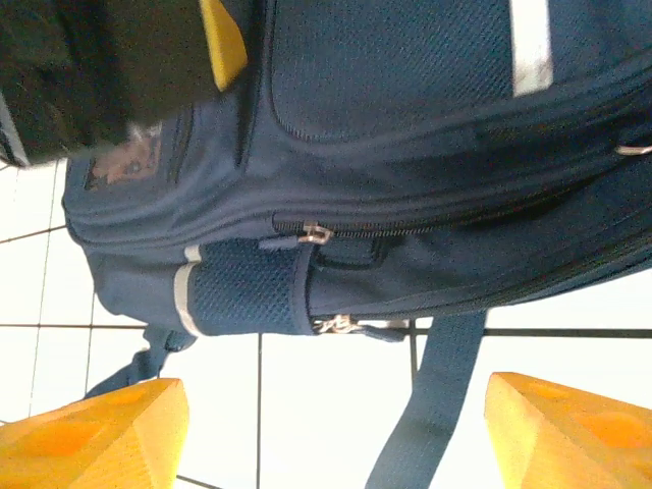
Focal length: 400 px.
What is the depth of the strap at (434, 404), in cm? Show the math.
True span ≈ 2.3 cm
Edges: (411, 395), (460, 415)
Span in the image = sqrt((460 - 411)^2 + (415 - 395)^2) = 53 px
Depth = focal length * true span / span in the image = 400 * 2.3 / 53 = 17.4 cm
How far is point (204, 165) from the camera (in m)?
0.18
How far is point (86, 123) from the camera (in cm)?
11.0
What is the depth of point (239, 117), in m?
0.18
